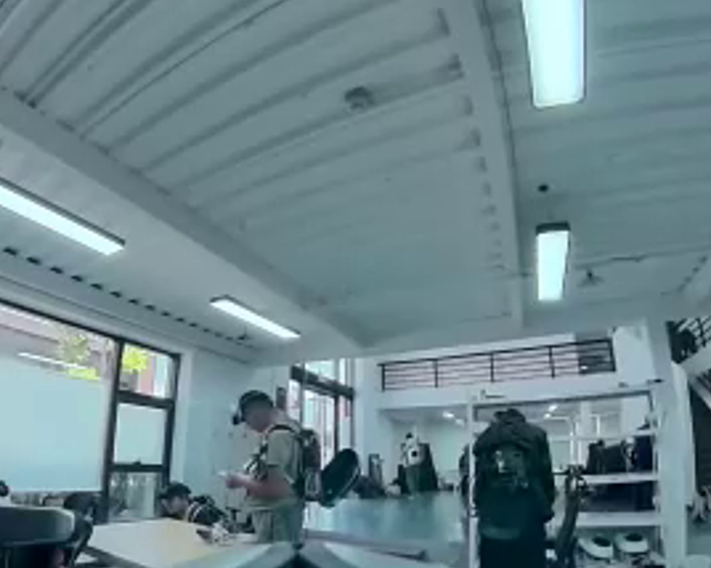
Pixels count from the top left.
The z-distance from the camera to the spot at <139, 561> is 1.45m.
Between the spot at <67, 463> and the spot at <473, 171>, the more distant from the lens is the spot at <67, 463>.
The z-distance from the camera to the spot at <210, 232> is 2.73m.
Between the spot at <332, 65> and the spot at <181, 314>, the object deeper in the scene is the spot at <181, 314>.
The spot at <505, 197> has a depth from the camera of 2.26m.
